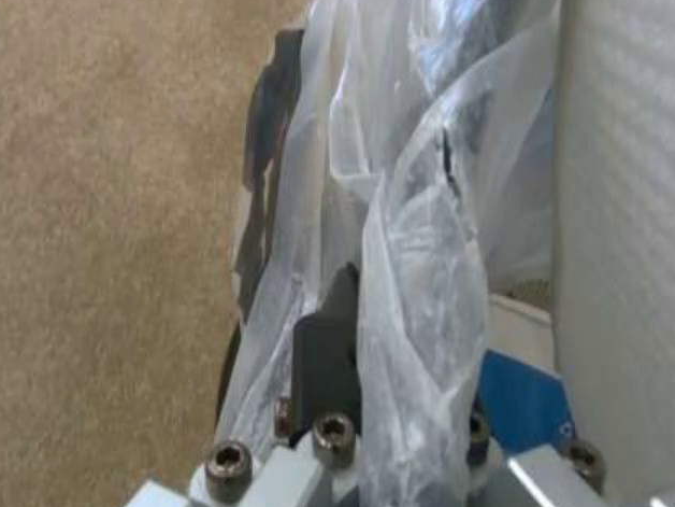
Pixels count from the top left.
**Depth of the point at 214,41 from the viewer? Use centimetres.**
Somewhere near 59.5 cm.

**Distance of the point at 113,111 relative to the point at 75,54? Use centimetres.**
I'd say 6.9 cm.

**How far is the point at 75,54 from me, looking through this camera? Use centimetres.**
Approximately 52.3 cm.

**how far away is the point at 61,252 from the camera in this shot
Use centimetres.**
I'd estimate 41.6 cm.

